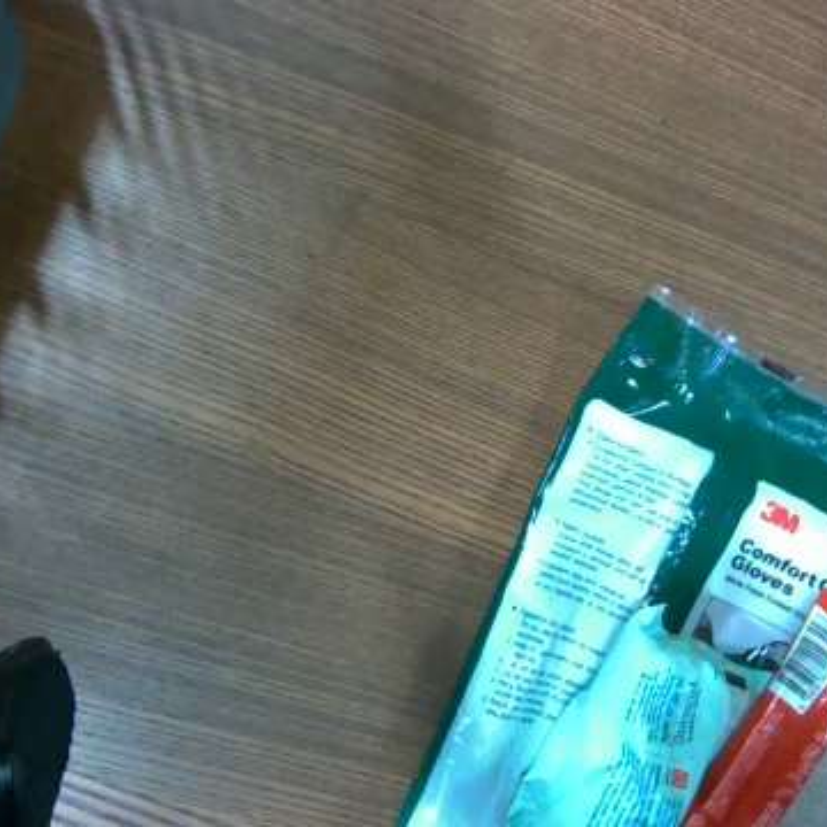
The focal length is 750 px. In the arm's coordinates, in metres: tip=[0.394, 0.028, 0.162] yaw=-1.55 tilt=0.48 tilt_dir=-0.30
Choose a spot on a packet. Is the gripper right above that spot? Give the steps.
Packet: at (763, 766)
Where the gripper would land: (411, 508)
Offset right in the picture ~ 0.110 m
Offset up in the picture ~ -0.076 m
Picture right, in the arm's axes = (cos(yaw), sin(yaw)) = (cos(-1.55), sin(-1.55)) = (0.021, -1.000)
Picture up, in the arm's axes = (-sin(yaw), cos(yaw)) = (1.000, 0.021)
Move = offset right * picture right + offset up * picture up = 0.110 * (0.021, -1.000) + (-0.076) * (1.000, 0.021) = (-0.074, -0.112) m
Target = tip + move = (0.394, 0.028) + (-0.074, -0.112) = (0.320, -0.084) m
Distance to move = sqrt((-0.074)**2 + (-0.112)**2) = 0.134 m
Lined up (within 0.02 m)? 0.134 >= 0.02, so no
